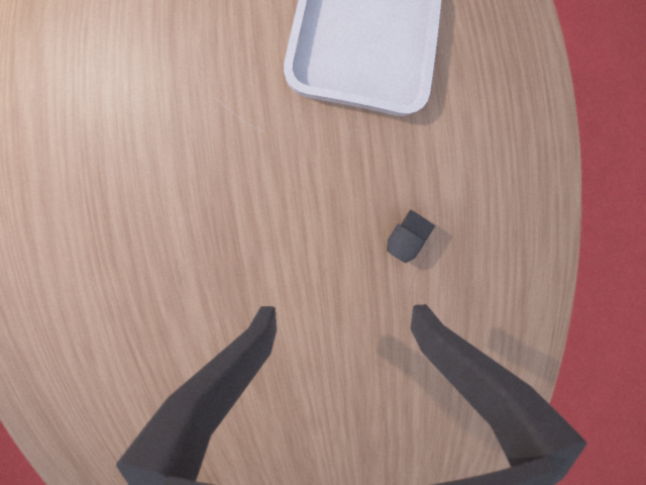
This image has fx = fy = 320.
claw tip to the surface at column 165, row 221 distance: 136mm.
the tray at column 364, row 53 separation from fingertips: 158mm.
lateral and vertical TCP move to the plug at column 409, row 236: 41mm right, then 29mm up.
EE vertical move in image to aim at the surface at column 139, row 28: Up.
